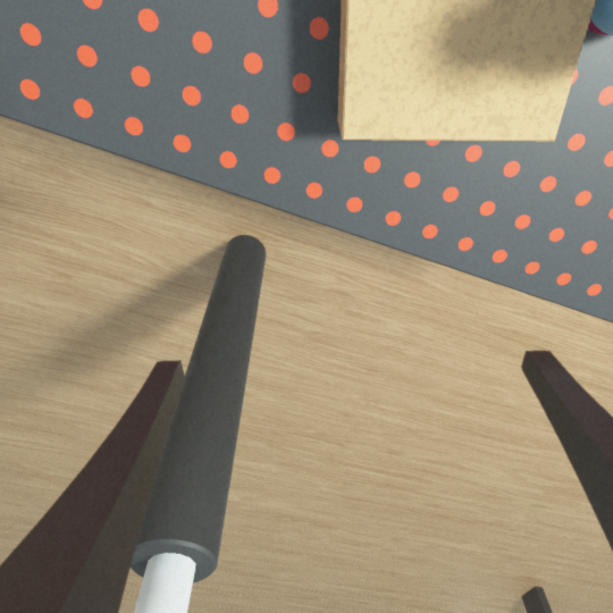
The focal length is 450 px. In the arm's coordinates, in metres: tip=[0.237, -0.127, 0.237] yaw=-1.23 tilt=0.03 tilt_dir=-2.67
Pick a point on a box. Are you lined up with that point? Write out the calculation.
Box: at (458, 68)
Where the gripper would land: (332, 185)
Error right in the picture ≈ 0.051 m
Error up in the picture ≈ 0.064 m
Picture right, in the arm's axes = (cos(yaw), sin(yaw)) = (cos(-1.23), sin(-1.23)) = (0.334, -0.942)
Picture up, in the arm's axes = (-sin(yaw), cos(yaw)) = (0.942, 0.334)
Move = error right × picture right + error up × picture up = 0.051 × (0.334, -0.942) + 0.064 × (0.942, 0.334) = (0.077, -0.027) m
New position = tip + move = (0.237, -0.127) + (0.077, -0.027) = (0.314, -0.154) m
Length of the move = √(0.077² + (-0.027)²) = 0.082 m
Lined up (within 0.02 m)? 0.082 ≥ 0.02, so no
